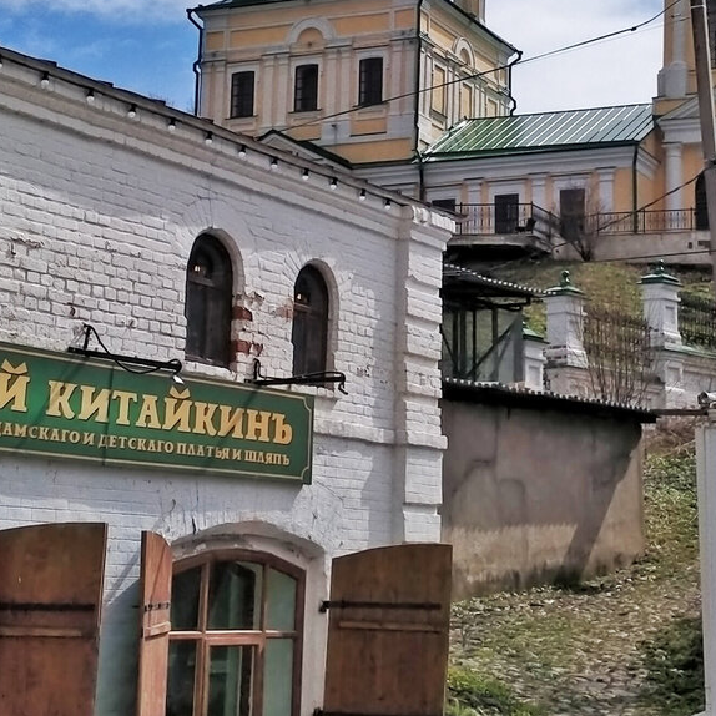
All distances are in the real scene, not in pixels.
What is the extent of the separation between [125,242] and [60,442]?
4.96 feet

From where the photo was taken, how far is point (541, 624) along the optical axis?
643 inches

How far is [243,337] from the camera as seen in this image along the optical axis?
442 inches

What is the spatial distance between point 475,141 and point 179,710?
39.4 m

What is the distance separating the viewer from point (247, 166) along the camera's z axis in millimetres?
11267

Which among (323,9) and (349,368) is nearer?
(349,368)

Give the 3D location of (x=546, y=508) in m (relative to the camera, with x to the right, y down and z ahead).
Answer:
(2.25, 1.79, 17.92)

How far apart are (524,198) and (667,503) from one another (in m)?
26.4

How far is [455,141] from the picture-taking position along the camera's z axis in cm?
4909

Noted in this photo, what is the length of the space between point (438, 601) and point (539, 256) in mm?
31237

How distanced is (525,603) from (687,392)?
34.9 ft

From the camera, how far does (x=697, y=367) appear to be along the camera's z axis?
26836 millimetres

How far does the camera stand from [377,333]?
12.5 m

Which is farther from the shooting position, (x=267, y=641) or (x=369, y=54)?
(x=369, y=54)

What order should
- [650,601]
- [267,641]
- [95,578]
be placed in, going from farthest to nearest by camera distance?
[650,601]
[267,641]
[95,578]

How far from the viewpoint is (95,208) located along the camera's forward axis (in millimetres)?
10136

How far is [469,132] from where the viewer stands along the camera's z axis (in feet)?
162

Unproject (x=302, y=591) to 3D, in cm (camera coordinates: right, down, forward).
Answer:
(-43, 182, 1174)

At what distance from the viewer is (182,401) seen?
1058cm

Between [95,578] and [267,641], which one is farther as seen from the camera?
[267,641]

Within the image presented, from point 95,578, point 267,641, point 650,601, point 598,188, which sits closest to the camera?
point 95,578

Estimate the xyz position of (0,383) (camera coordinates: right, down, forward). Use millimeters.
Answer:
(-2215, 158, 9315)

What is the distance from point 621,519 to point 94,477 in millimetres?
10682
